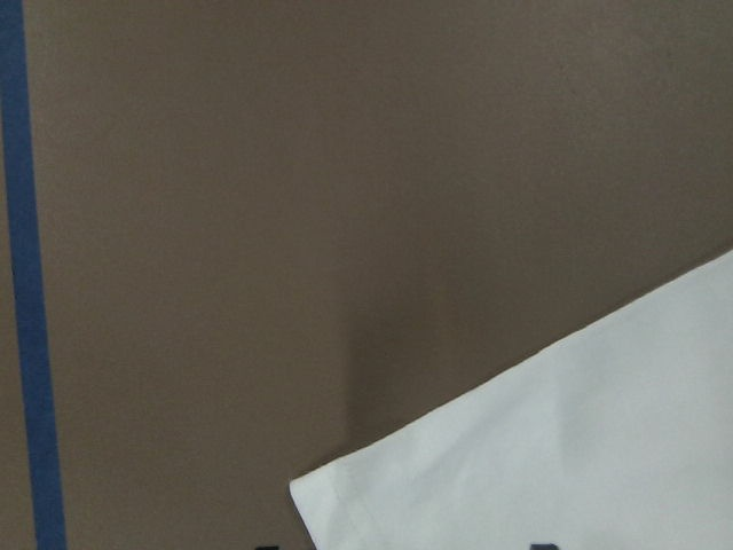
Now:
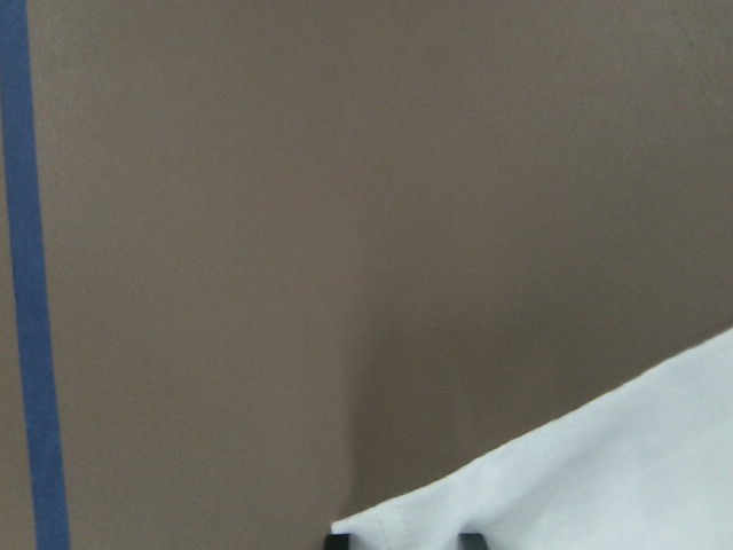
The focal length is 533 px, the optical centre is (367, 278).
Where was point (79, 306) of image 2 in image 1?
[72, 303]
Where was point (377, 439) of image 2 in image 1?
[327, 410]
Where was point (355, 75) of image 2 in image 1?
[306, 111]
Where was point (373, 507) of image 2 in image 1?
[324, 466]
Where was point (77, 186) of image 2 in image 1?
[70, 202]
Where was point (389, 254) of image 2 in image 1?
[336, 258]
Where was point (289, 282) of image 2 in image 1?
[252, 281]
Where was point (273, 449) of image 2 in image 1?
[239, 421]
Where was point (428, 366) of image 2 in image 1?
[368, 348]
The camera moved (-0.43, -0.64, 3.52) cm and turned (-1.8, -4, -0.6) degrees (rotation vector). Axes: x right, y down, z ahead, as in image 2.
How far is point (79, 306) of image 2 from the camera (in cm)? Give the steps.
Match in image 1: (72, 303)
Lens distortion: small
Without the rotation = (72, 303) rotated by (1.8, 4, 0.6) degrees = (119, 283)
Parallax in x = 119 − 79 = 40 px
Pixels from centre = 119 − 367 = -248 px
Depth = (focal length × move right − pixels from centre × move ahead) / parallax = (533 × (-0.43) − (-248) × 3.52) / 40 = (-229.19 − (-872.96)) / 40 = 643.77 / 40 = 16.1 cm
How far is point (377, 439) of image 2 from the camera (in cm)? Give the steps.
Match in image 1: (327, 410)
Lens distortion: small
Without the rotation = (327, 410) rotated by (1.8, 4, 0.6) degrees = (363, 392)
Parallax in y = 392 − 439 = -47 px
Pixels from centre = 392 − 278 = 114 px
Depth = (focal length × move down − pixels from centre × move ahead) / parallax = (533 × (-0.64) − 114 × 3.52) / (-47) = (-341.12 − 401.28) / (-47) = -742.4 / (-47) = 15.8 cm
